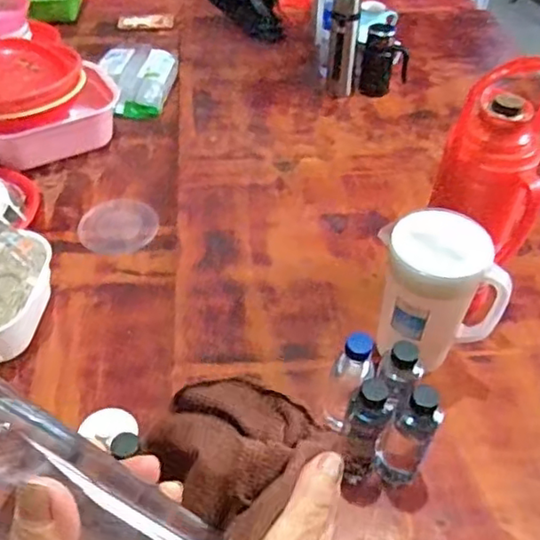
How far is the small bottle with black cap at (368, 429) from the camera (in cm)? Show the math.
Opposite edges: (383, 380), (345, 478)
True size ≈ 12.8 cm
Size in pixels = √((383 - 345)² + (478 - 380)²) = 105 px
Focal length ≈ 610 px
Distance = focal length · true size / size in pixels = 610 · 12.8 / 105 = 74.4 cm
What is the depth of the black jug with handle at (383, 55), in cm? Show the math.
Opposite edges: (389, 23), (380, 97)
True size ≈ 17.2 cm
Size in pixels = √((389 - 380)² + (97 - 23)²) = 75 px
Distance = focal length · true size / size in pixels = 610 · 17.2 / 75 = 139.9 cm
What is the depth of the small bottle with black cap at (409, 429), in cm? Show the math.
Opposite edges: (432, 387), (385, 483)
True size ≈ 12.9 cm
Size in pixels = √((432 - 385)² + (483 - 387)²) = 107 px
Distance = focal length · true size / size in pixels = 610 · 12.9 / 107 = 73.5 cm
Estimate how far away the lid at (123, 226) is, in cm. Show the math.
Opposite edges: (77, 226), (159, 226)
True size ≈ 15.4 cm
Size in pixels = 159 - 77 = 82 px
Distance = focal length · true size / size in pixels = 610 · 15.4 / 82 = 114.6 cm
